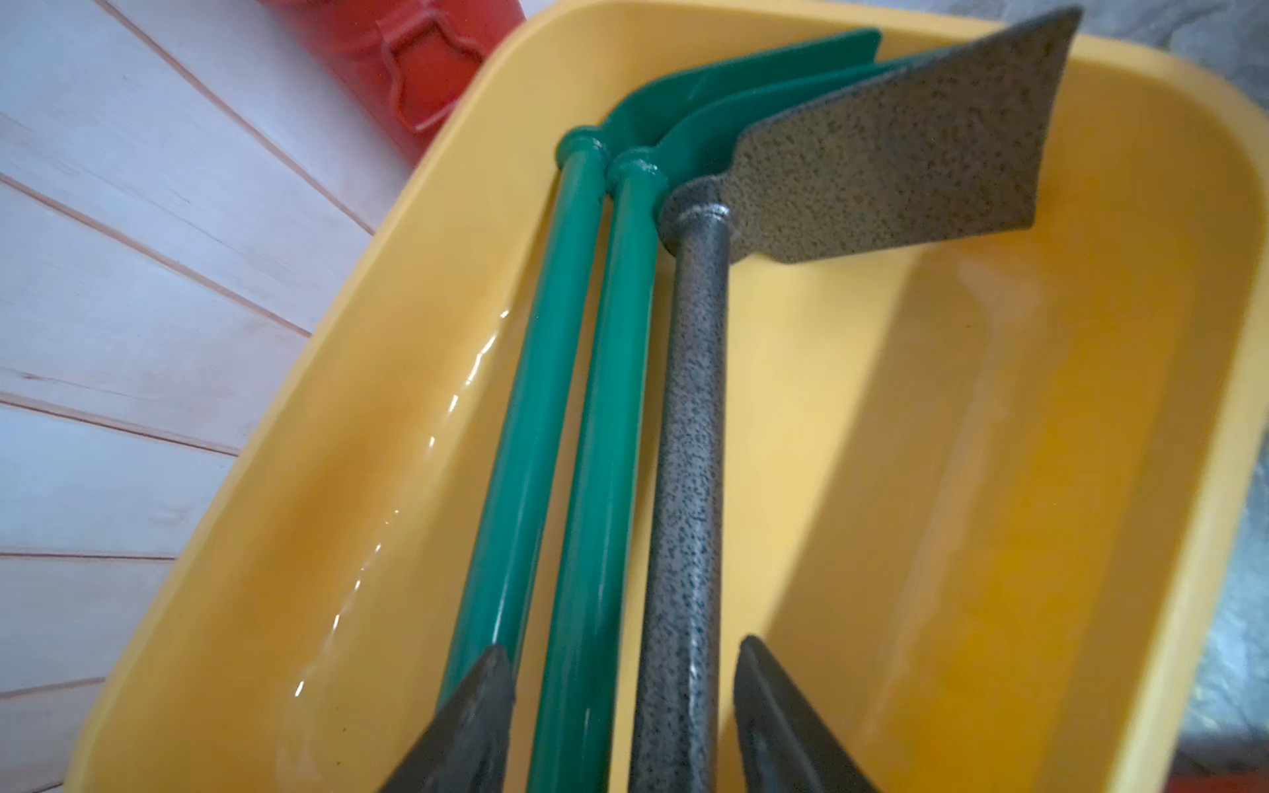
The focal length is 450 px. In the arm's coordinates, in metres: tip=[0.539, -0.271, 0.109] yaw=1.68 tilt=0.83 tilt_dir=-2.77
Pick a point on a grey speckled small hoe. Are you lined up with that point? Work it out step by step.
Grey speckled small hoe: at (905, 160)
Going straight down, the gripper lands at: (638, 646)
Error right in the image ≈ 0.079 m
Error up in the image ≈ 0.119 m
Image right, in the arm's axes = (cos(yaw), sin(yaw)) = (cos(1.68), sin(1.68)) = (-0.109, 0.994)
Image up, in the arm's axes = (-sin(yaw), cos(yaw)) = (-0.994, -0.109)
Move = error right × image right + error up × image up = 0.079 × (-0.109, 0.994) + 0.119 × (-0.994, -0.109) = (-0.127, 0.066) m
Target = tip + move = (0.539, -0.271) + (-0.127, 0.066) = (0.412, -0.205) m
Distance to move = √((-0.127)² + 0.066²) = 0.143 m
Lined up (within 0.02 m)? 0.143 ≥ 0.02, so no
